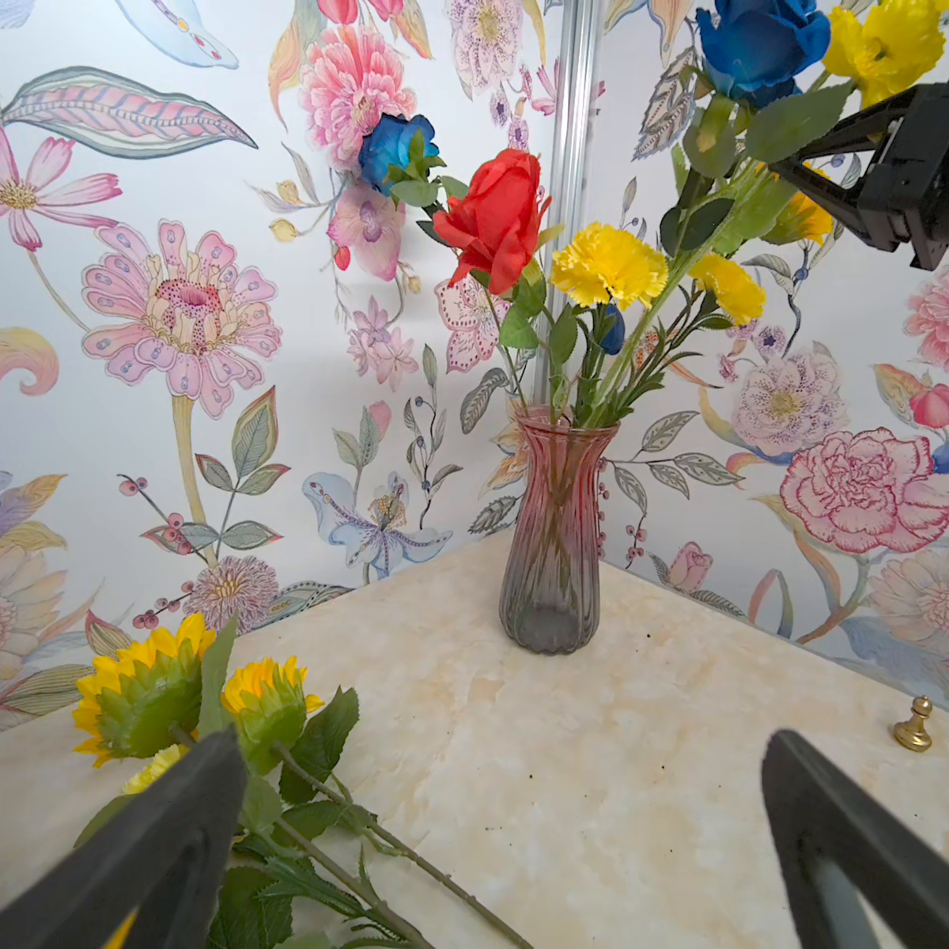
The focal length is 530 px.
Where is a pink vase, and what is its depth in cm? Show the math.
Pixel: (550, 587)
Edges: (544, 652), (566, 426)
Size in pixels = √((566 − 544)² + (652 − 426)²) = 227 px
True size ≈ 20.8 cm
Distance from the camera = focal length × true size / size in pixels = 530 × 20.8 / 227 = 48.6 cm
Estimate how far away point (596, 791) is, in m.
0.380
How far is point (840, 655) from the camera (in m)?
0.614
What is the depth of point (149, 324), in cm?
42.8
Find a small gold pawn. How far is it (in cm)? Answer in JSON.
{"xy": [909, 729], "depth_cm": 44.2}
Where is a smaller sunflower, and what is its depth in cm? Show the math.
Pixel: (139, 693)
Edges: (125, 649), (169, 741)
Size in pixels = √((169 − 125)² + (741 − 649)²) = 102 px
True size ≈ 5.8 cm
Distance from the camera = focal length × true size / size in pixels = 530 × 5.8 / 102 = 30.1 cm
